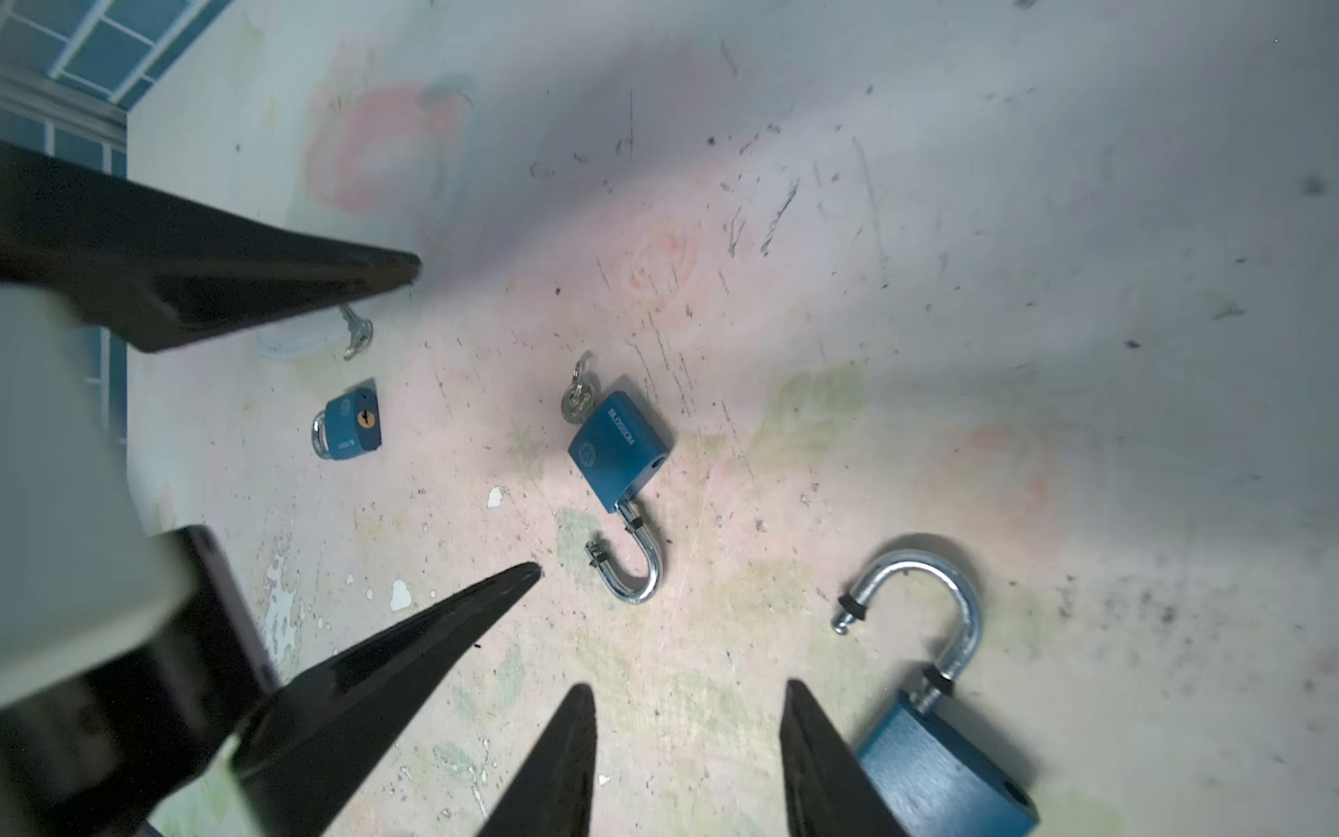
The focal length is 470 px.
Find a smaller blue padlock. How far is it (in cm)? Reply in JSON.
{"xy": [346, 425], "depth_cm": 29.2}
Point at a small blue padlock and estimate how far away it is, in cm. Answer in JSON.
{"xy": [616, 448], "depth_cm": 19.8}
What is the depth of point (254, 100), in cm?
38.3
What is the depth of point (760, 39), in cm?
18.7
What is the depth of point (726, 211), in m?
0.193
